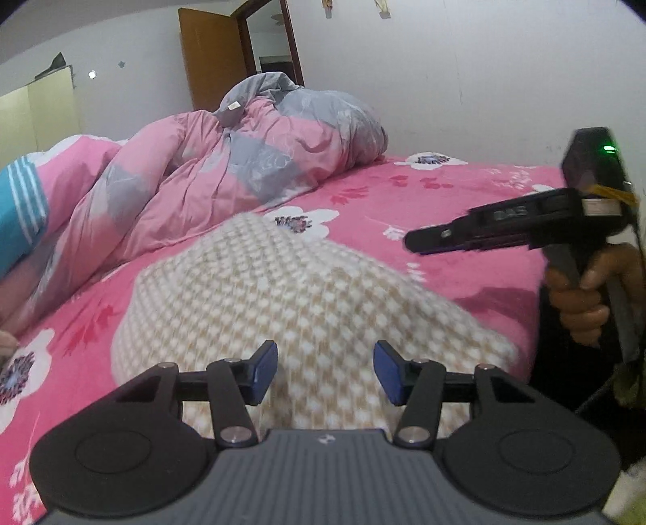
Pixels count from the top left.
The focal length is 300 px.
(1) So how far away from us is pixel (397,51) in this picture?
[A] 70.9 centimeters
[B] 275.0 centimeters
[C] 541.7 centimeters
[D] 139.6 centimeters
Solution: [D] 139.6 centimeters
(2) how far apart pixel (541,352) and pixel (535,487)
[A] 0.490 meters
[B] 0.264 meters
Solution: [B] 0.264 meters
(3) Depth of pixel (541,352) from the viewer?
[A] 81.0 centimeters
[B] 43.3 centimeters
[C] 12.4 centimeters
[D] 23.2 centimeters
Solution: [D] 23.2 centimeters
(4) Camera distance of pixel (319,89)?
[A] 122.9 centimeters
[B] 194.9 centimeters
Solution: [B] 194.9 centimeters
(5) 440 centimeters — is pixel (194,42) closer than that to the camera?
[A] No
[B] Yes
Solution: [B] Yes
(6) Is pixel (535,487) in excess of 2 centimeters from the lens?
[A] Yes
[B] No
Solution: [A] Yes
